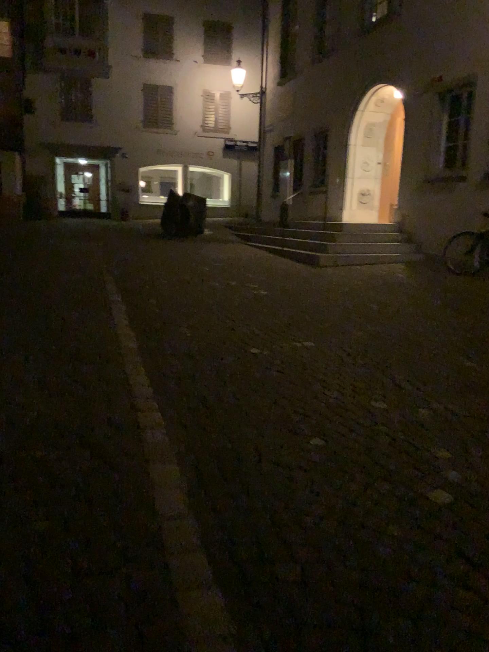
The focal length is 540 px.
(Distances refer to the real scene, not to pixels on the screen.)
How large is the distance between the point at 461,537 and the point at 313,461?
0.79 m

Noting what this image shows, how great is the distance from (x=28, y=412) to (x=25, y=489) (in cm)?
81

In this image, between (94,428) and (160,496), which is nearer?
(160,496)

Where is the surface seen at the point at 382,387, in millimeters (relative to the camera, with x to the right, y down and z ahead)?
(966, 476, 3781)

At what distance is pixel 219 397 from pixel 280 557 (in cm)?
159

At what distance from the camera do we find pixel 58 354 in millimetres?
4098

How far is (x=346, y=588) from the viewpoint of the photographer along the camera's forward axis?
1848 millimetres

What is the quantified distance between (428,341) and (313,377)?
1538 mm

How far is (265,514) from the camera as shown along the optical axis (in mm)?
2266

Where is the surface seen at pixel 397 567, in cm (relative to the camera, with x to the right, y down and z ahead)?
(55, 89, 193)

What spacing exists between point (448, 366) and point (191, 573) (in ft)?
9.89

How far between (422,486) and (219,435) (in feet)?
3.56

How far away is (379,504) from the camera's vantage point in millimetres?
2367

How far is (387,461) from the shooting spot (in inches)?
108

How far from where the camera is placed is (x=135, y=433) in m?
2.91

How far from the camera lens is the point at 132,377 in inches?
148

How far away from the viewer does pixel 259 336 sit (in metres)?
4.84

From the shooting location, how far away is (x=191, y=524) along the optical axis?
216 cm

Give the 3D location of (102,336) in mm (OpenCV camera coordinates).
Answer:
(-1195, 147, 4578)
